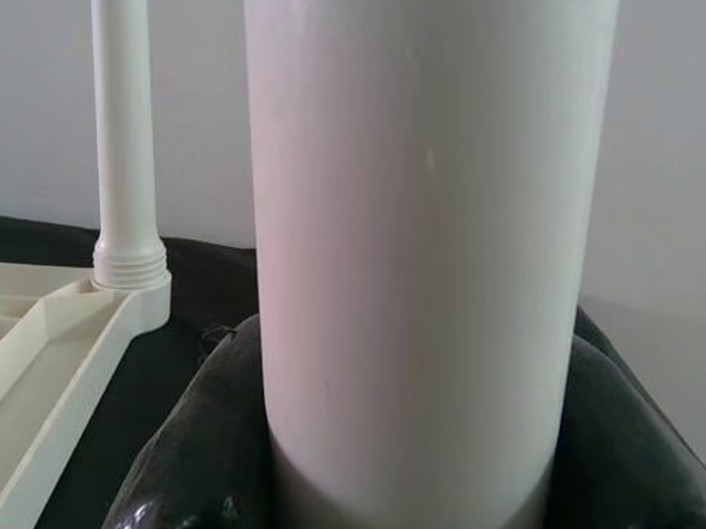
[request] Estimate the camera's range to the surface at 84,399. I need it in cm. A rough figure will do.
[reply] I'd say 35 cm.
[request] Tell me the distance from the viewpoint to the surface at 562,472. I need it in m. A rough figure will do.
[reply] It's 0.06 m away.
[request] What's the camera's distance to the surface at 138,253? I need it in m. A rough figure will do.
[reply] Around 0.42 m.
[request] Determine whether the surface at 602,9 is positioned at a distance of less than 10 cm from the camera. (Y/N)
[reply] Y
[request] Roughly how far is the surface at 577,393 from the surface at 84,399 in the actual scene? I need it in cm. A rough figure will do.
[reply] It's about 35 cm.
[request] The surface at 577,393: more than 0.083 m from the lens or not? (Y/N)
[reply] N
